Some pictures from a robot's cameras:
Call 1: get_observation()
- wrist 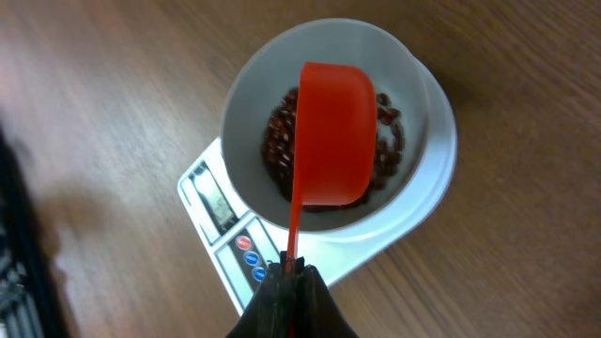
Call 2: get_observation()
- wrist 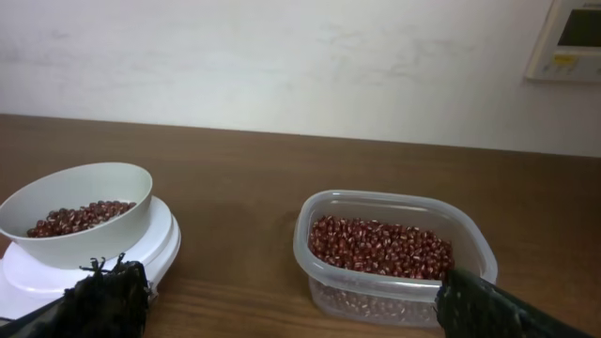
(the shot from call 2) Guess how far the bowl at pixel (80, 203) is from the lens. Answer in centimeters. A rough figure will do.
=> 32
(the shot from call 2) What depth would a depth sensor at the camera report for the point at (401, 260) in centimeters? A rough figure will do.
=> 28
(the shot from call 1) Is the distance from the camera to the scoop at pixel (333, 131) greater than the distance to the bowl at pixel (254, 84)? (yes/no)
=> No
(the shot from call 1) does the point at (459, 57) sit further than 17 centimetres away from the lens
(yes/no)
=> Yes
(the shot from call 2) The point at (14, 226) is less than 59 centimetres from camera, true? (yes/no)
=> Yes
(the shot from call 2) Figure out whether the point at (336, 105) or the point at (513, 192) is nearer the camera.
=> point at (513, 192)
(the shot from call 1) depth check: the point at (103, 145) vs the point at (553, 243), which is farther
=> point at (103, 145)
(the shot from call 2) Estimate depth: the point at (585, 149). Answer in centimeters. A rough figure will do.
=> 57
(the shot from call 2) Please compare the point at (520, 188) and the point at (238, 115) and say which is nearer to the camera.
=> point at (520, 188)
